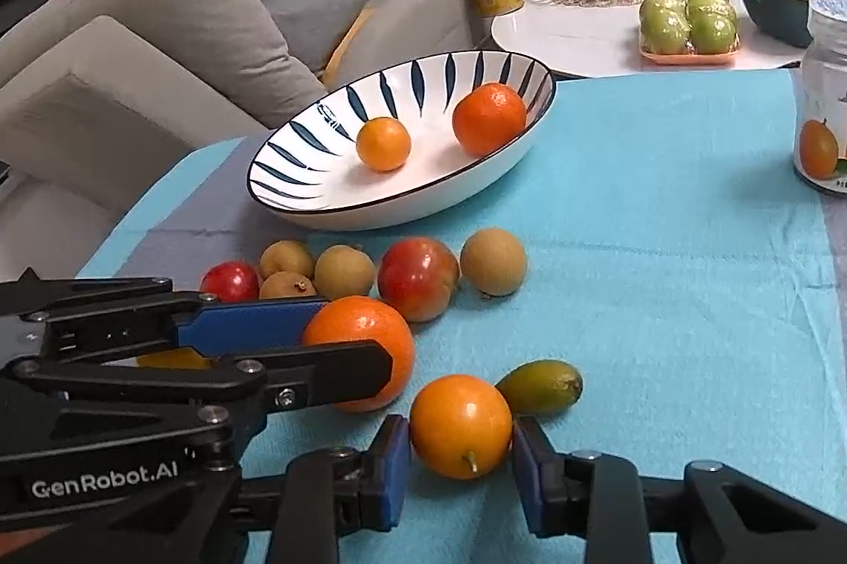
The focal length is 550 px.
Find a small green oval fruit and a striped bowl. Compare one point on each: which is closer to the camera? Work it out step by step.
Small green oval fruit: at (541, 387), depth ≈ 16.7 cm
Striped bowl: at (309, 175), depth ≈ 32.5 cm
Comparison: 16.7 < 32.5
Closer to the camera: small green oval fruit
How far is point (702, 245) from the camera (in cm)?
21.0
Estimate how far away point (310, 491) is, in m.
0.081
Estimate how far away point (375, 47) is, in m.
0.715
